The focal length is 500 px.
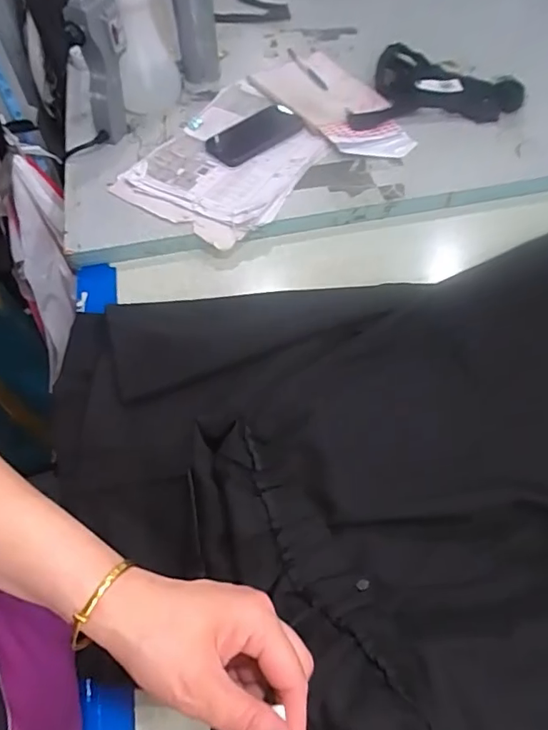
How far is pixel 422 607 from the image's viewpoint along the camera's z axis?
402 mm

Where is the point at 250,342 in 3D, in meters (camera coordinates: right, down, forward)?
(-0.026, -0.026, 0.568)

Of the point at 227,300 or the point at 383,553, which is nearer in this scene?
the point at 383,553

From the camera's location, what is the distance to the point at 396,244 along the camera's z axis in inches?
28.49

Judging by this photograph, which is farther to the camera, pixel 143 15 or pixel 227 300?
pixel 143 15

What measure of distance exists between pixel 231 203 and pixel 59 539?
0.521m

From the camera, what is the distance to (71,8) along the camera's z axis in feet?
2.141

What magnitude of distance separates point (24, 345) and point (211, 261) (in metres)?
0.401

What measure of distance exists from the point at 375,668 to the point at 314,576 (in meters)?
0.094

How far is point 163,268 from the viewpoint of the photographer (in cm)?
67.8

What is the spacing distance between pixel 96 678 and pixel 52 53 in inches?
38.17

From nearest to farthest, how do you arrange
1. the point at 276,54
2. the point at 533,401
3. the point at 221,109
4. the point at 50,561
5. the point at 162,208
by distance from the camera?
the point at 50,561, the point at 533,401, the point at 162,208, the point at 221,109, the point at 276,54

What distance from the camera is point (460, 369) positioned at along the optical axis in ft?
1.714

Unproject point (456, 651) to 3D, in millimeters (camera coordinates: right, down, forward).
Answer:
(133, 209, 366)

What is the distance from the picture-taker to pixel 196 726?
40.5 cm

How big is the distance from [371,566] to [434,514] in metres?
0.072

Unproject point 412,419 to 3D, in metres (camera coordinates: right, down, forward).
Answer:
(0.138, 0.054, 0.498)

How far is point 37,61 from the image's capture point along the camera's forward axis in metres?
0.901

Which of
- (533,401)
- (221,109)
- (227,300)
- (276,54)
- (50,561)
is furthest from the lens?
(276,54)

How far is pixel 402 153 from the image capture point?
75.0 cm

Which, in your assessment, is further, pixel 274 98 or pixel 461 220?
pixel 274 98

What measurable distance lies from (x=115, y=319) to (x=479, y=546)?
45.9cm

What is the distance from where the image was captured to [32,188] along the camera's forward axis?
728mm
